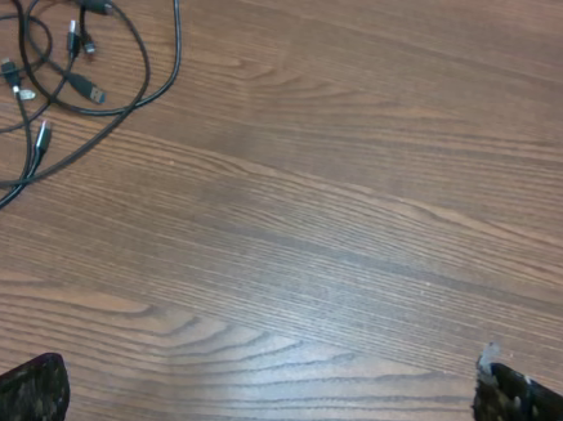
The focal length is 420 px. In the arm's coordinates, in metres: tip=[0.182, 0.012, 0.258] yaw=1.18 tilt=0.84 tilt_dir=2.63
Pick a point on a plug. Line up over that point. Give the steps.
Plug: at (84, 85)
Spot straight below the gripper: (230, 392)
Offset right in the image ≈ -0.163 m
Offset up in the image ≈ 0.286 m
Image right, in the arm's axes = (cos(yaw), sin(yaw)) = (cos(1.18), sin(1.18)) = (0.381, 0.925)
Image up, in the arm's axes = (-sin(yaw), cos(yaw)) = (-0.925, 0.381)
Move = offset right * image right + offset up * image up = -0.163 * (0.381, 0.925) + 0.286 * (-0.925, 0.381) = (-0.327, -0.042) m
Target = tip + move = (0.182, 0.012) + (-0.327, -0.042) = (-0.145, -0.030) m
Distance to move = sqrt((-0.327)^2 + (-0.042)^2) = 0.330 m
Lined up to begin with (within 0.02 m)? 0.330 >= 0.02, so no
